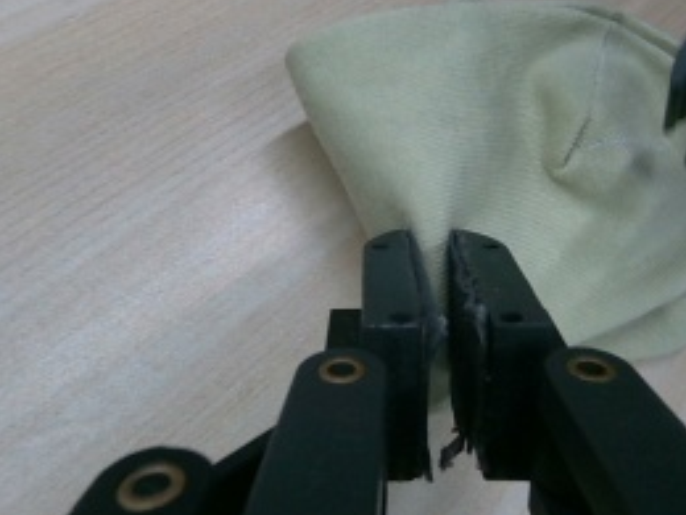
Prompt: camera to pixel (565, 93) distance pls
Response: Roughly 133 millimetres.

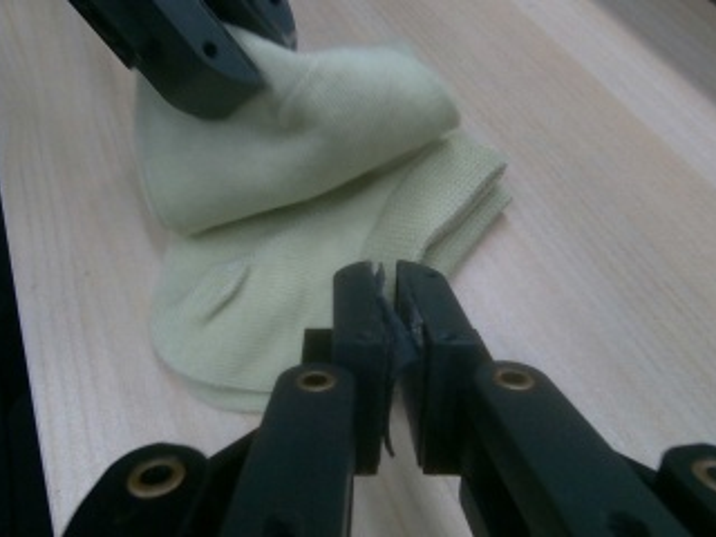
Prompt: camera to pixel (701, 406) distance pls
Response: Roughly 114 millimetres.

